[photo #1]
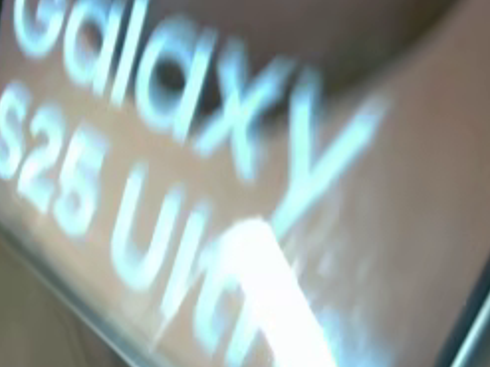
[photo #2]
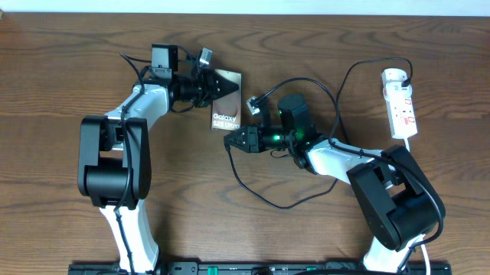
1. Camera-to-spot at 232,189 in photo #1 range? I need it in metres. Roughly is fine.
Estimated at 0.06 m.
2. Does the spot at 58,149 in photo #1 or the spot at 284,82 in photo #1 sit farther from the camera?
The spot at 58,149 in photo #1 is further.
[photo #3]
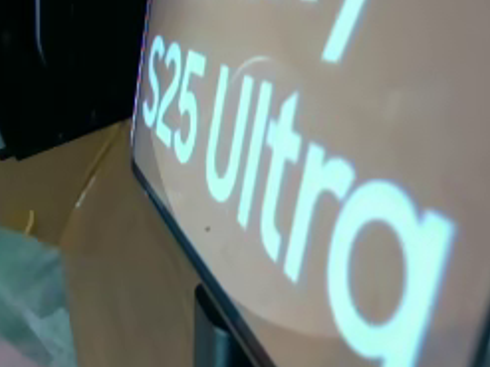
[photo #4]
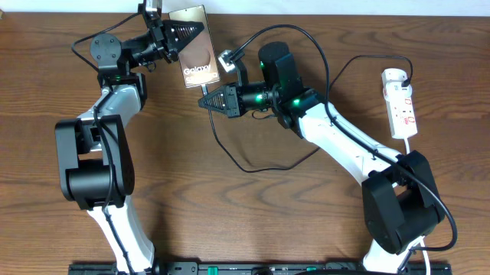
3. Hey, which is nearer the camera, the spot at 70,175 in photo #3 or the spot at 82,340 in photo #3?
That's the spot at 82,340 in photo #3.
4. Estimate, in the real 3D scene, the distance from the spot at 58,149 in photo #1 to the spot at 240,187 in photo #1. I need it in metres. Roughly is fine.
It comes to 0.03 m.
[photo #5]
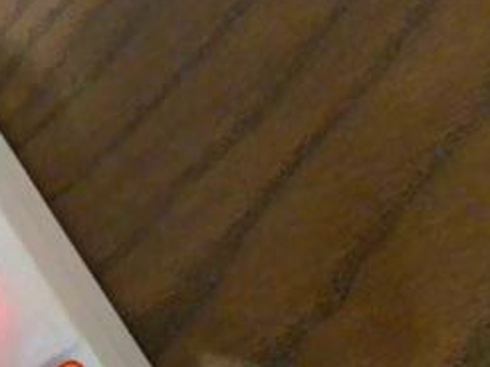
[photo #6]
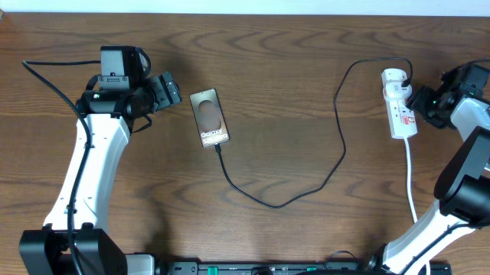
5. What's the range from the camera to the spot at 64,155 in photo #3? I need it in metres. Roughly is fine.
It's roughly 0.80 m from the lens.
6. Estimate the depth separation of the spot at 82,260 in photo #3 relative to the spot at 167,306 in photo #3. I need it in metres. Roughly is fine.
About 0.20 m further away.
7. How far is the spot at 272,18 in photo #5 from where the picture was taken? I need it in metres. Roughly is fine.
Maybe 0.12 m.
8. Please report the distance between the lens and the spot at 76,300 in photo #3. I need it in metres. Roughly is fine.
About 0.73 m from the camera.
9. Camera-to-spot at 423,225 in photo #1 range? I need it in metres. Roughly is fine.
That's 0.05 m.
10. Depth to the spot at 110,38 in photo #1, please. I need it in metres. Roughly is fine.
The depth is 0.07 m.
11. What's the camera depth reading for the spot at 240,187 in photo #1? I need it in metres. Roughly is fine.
Roughly 0.06 m.
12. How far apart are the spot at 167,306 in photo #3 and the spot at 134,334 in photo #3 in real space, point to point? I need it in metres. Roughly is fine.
0.06 m or so.
